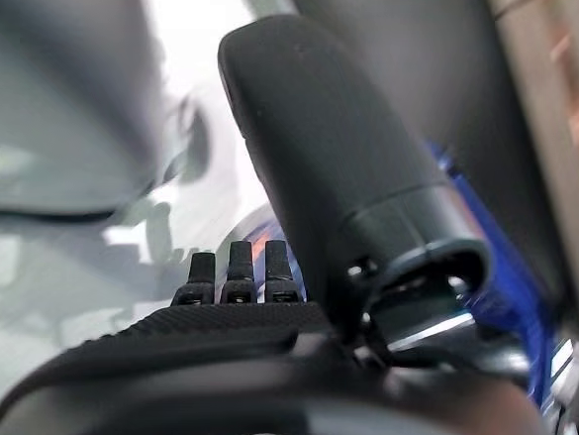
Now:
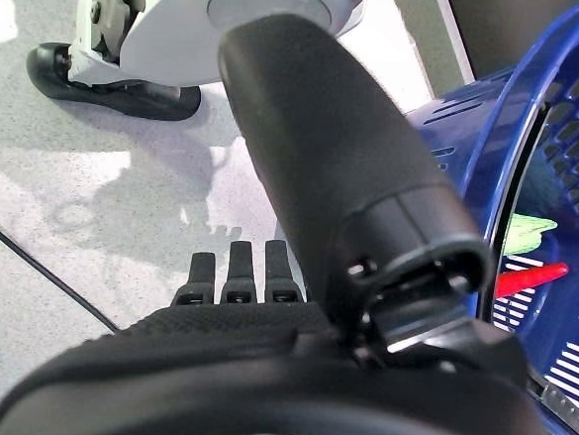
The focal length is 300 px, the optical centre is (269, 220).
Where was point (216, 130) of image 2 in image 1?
[129, 230]
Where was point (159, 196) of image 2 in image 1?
[70, 297]
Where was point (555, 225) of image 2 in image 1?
hidden
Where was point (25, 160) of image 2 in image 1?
out of view
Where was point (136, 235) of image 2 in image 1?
[43, 338]
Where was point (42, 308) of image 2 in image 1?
out of view
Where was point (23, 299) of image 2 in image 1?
out of view
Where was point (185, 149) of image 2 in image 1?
[98, 250]
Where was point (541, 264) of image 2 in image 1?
hidden
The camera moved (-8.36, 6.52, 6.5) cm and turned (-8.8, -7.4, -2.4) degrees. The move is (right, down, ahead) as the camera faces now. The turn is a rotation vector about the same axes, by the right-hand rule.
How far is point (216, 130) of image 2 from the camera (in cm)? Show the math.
In image 1: (129, 230)
Lens distortion: small
Without the rotation = (129, 230) rotated by (8.8, 7.4, 2.4) degrees = (174, 179)
Parallax in y = 179 - 130 = 49 px
Pixels from centre = 179 - 220 = -41 px
Depth = (focal length * move down - pixels from centre * move ahead) / parallax = (300 * 6.52 - (-41) * 6.5) / 49 = (1956 - (-266.5)) / 49 = 2222.5 / 49 = 45.4 cm
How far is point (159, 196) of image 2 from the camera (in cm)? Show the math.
In image 1: (70, 297)
Lens distortion: small
Without the rotation = (70, 297) rotated by (8.8, 7.4, 2.4) degrees = (124, 239)
Parallax in y = 239 - 196 = 43 px
Pixels from centre = 239 - 220 = 19 px
Depth = (focal length * move down - pixels from centre * move ahead) / parallax = (300 * 6.52 - 19 * 6.5) / 43 = (1956 - 123.5) / 43 = 1832.5 / 43 = 42.6 cm
